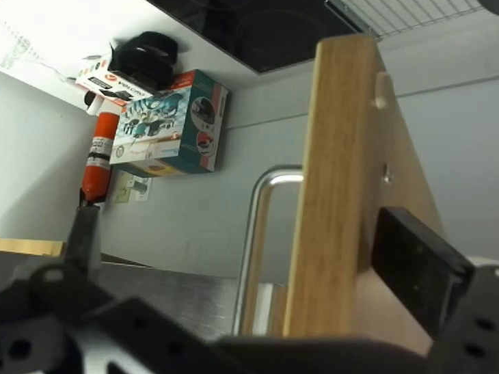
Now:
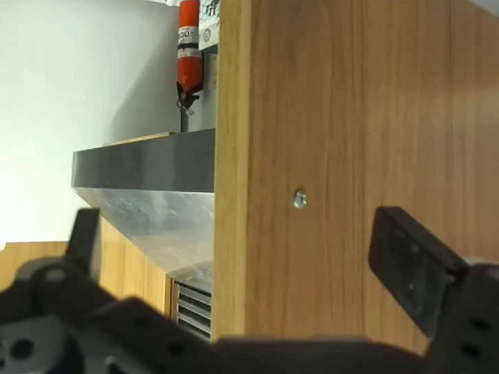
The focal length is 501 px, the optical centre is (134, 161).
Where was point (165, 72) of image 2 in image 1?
[69, 177]
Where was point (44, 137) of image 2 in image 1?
out of view
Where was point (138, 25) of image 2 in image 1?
[53, 125]
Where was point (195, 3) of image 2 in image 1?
[115, 118]
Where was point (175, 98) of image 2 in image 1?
[75, 204]
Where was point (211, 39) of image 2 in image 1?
[124, 156]
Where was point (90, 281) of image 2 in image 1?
on the gripper
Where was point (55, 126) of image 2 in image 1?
out of view
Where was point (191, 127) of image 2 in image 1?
hidden
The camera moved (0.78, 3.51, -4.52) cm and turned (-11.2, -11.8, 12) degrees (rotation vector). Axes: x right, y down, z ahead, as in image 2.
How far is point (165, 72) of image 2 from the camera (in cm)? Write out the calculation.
Same point in image 1: (69, 177)
Lens distortion: small
Without the rotation = (69, 177) rotated by (11.2, 11.8, -12) degrees = (166, 81)
Shift in y = 81 - 72 = 9 px, too small to triangulate
Estimated depth ≈ 178.2 cm
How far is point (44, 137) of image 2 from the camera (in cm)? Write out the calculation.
Same point in image 1: out of view, so can't triangulate
Estimated depth ≈ 162.2 cm
